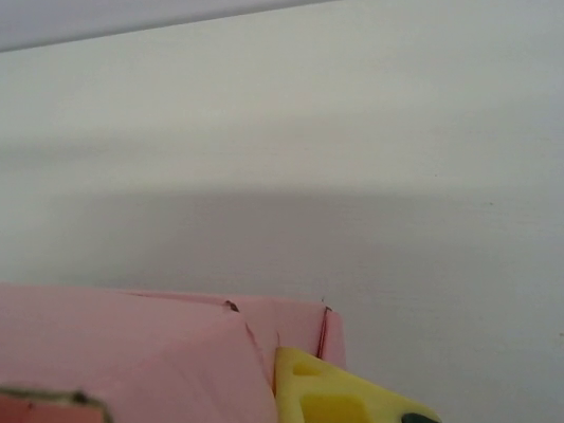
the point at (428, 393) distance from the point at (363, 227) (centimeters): 8.2
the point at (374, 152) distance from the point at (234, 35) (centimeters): 18.3
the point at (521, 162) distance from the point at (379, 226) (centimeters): 7.9
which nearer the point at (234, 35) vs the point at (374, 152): point at (374, 152)
